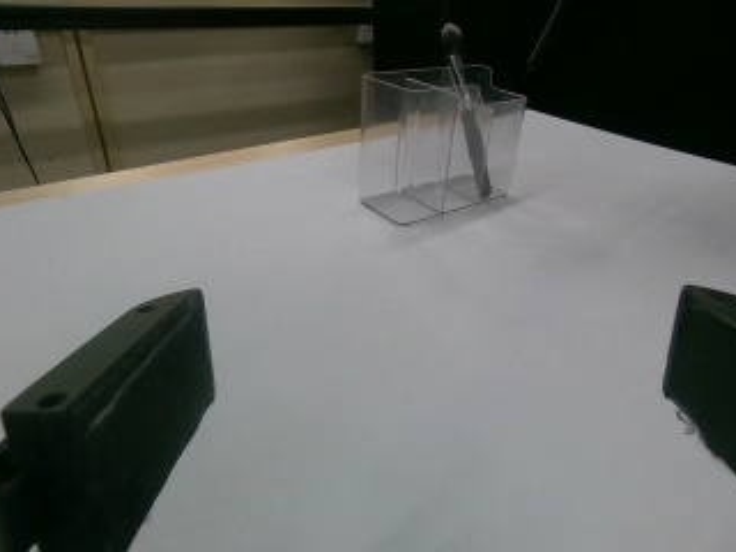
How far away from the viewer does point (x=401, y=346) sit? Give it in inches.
10.3

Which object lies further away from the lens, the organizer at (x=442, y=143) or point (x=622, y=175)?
point (x=622, y=175)

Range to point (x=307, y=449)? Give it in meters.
0.204

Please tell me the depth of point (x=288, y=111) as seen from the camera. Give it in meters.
1.727

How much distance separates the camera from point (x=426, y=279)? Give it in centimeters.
31.7

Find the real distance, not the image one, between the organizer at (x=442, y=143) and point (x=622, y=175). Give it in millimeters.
243

